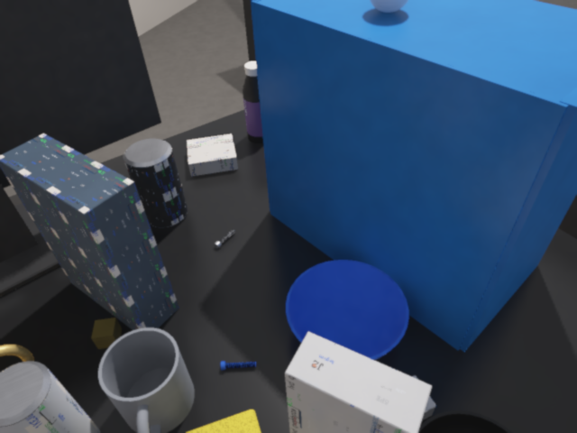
what is distance of the can at (157, 181) to the camera
Report lengths in inches. Reply in plain English.
The can at (157, 181) is at a depth of 23.7 inches.
What is the distance between the camera and the box at (93, 229), in inches? Reply in plain English.
Seen from the camera, the box at (93, 229) lies at a depth of 15.7 inches.
Check the photo: how much farther is the spot at (105, 30) than the spot at (452, 420), in inches? Reply in plain English.
Seen from the camera, the spot at (105, 30) lies further off than the spot at (452, 420) by about 6.4 inches.
How far does the camera sit from the bowl at (349, 307), in inches? Reply in plain English.
The distance between the lens and the bowl at (349, 307) is 21.4 inches.
How much distance separates the camera from the cube at (105, 332), in inches? Reply in plain English.
From the viewpoint of this photo, the cube at (105, 332) is 20.0 inches away.
